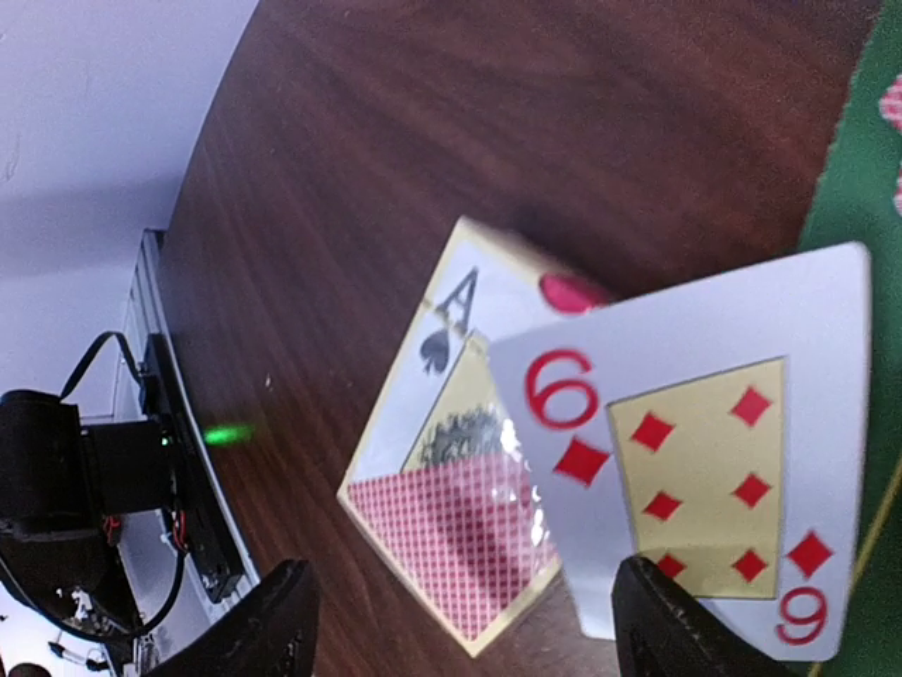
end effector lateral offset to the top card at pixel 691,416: Right: 3.7 cm
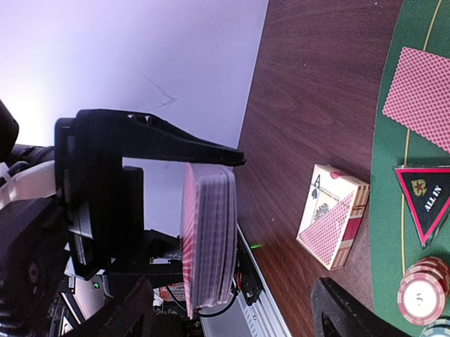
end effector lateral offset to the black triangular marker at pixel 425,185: Right: 13.5 cm
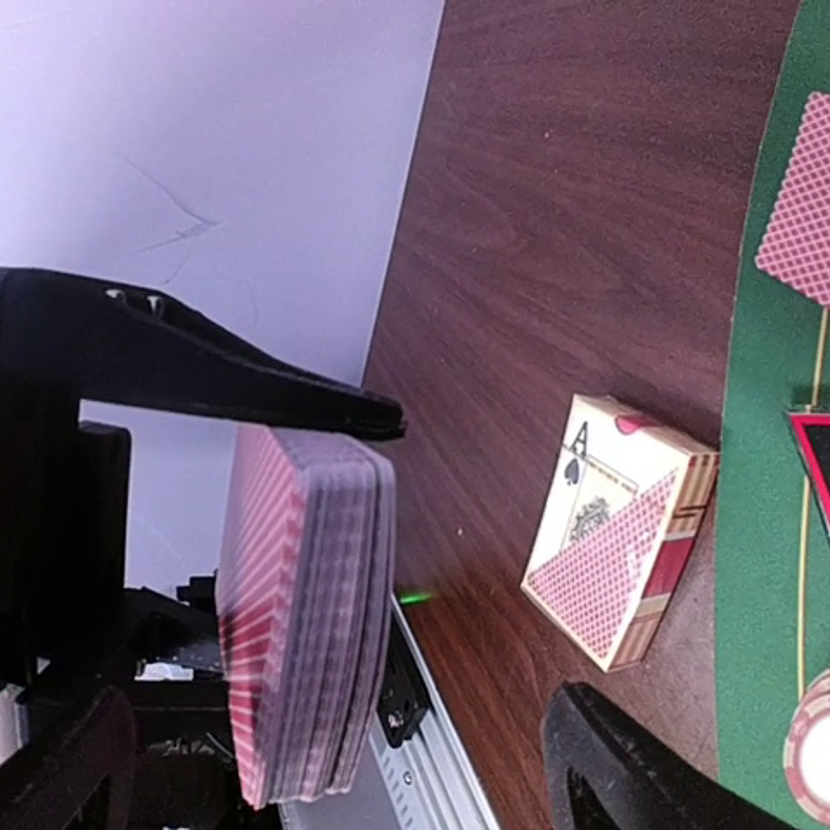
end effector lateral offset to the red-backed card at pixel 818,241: Right: 14.5 cm
